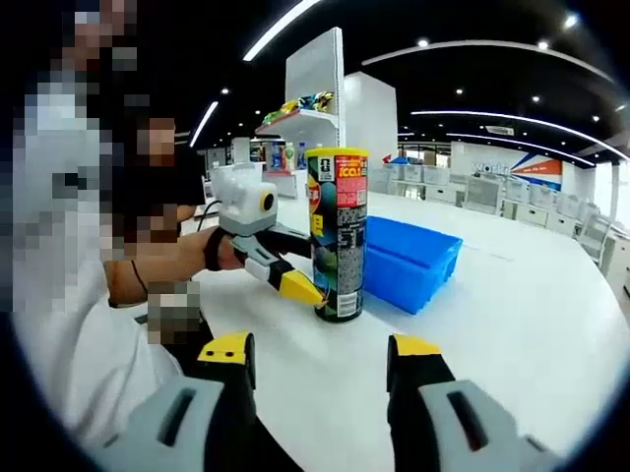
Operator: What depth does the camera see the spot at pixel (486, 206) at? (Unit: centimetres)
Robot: about 174.4 cm
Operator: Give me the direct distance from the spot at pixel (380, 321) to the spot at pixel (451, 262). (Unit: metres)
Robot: about 0.162 m
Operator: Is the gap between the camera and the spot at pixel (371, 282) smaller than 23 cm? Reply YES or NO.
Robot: NO
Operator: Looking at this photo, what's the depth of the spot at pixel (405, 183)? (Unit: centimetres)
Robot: about 256.1 cm
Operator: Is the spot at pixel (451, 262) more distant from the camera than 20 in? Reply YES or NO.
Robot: NO
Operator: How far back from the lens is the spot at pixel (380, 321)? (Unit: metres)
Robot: about 0.253 m
